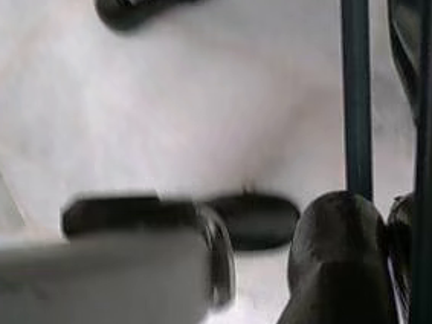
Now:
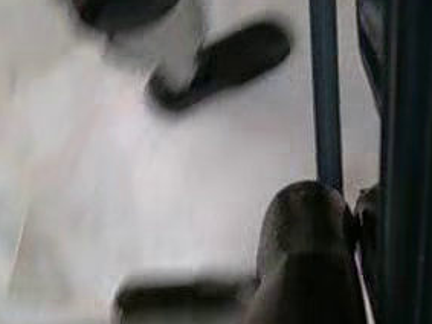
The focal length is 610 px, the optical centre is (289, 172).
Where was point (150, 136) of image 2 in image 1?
[100, 52]
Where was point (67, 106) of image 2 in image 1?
[9, 18]
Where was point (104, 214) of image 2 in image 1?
[53, 135]
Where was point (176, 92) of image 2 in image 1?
[129, 2]
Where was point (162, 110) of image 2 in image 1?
[113, 23]
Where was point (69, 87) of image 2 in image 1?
out of view
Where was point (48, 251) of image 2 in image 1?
out of view
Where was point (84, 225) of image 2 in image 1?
[32, 147]
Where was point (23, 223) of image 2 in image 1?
out of view
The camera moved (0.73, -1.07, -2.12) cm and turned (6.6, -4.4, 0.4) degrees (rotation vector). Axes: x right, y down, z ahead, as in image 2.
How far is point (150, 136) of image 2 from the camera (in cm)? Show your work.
Same point in image 1: (100, 52)
Lens distortion: small
Corrected for the turn = (100, 52) rotated by (-6.6, 4.4, -0.4) degrees = (152, 126)
Disparity in y = 126 - 136 = -10 px
Pixels from centre = 126 - 172 = -46 px
Depth = (focal length · move down - pixels from centre · move ahead) / disparity = (610 · (-1.07) - (-46) · (-2.12)) / (-10) = (-652.7 - 97.52) / (-10) = -750.22 / (-10) = 75.0 cm
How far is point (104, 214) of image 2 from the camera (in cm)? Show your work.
Same point in image 1: (53, 135)
Lens distortion: small
Corrected for the turn = (53, 135) rotated by (-6.6, 4.4, -0.4) degrees = (105, 207)
Disparity in y = 207 - 214 = -7 px, too small to triangulate
Depth ≈ 74.8 cm
